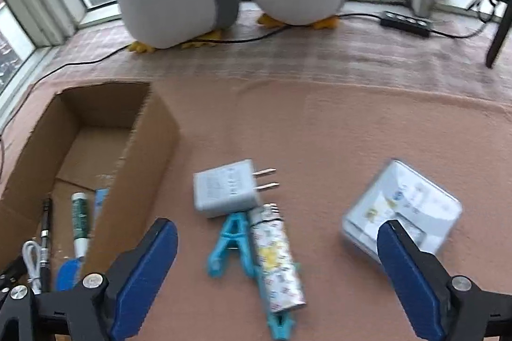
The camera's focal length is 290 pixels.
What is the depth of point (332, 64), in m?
0.30
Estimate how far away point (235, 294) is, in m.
0.19
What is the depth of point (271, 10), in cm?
33.2
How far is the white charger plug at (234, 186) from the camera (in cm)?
22.5
